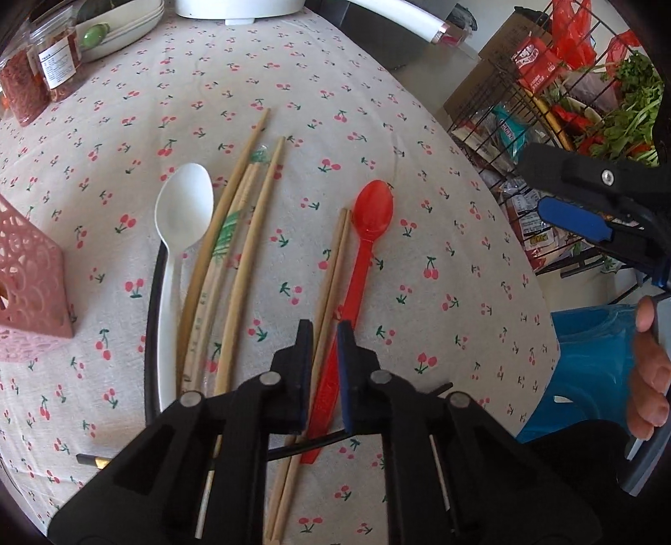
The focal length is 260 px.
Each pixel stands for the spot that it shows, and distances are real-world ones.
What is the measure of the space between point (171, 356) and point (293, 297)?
0.245 feet

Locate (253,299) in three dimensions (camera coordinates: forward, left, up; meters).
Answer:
(0.137, 0.039, -0.020)

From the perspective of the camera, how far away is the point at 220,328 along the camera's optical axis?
12.7 cm

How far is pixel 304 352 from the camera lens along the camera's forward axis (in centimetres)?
9.3

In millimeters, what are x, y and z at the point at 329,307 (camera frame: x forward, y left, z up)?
(146, -3, -25)

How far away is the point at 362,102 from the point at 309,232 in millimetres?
162

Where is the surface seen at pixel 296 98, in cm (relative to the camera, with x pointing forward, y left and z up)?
(19.9, 2.5, 15.0)

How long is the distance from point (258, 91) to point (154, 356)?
22.4cm

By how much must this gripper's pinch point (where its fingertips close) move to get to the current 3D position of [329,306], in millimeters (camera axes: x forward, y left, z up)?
(15, -3, 11)

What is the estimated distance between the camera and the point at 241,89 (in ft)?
0.617

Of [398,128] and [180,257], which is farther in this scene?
[398,128]

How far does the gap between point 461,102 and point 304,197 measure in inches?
38.74

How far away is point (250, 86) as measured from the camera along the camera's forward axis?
192 mm

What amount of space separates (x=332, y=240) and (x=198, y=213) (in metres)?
0.085

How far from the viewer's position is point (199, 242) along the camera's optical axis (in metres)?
0.140

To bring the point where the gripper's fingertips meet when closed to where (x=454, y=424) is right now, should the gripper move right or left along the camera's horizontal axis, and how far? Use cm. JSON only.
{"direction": "right", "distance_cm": 3.7}

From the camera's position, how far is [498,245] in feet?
0.659

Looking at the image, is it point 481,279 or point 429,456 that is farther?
point 481,279

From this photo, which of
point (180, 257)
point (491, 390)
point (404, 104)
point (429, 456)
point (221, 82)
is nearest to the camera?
point (429, 456)

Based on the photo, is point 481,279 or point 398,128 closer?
point 481,279

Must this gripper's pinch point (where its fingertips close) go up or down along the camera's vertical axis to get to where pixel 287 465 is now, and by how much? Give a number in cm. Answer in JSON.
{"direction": "down", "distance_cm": 7.7}

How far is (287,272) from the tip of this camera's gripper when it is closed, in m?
0.040

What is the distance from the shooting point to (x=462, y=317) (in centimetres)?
16.5

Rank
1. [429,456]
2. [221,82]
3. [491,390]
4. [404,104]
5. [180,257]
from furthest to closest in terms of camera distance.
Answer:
[404,104] > [221,82] > [491,390] > [180,257] > [429,456]

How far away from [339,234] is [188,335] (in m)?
0.108

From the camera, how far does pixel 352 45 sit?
268mm

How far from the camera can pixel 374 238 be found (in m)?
0.167
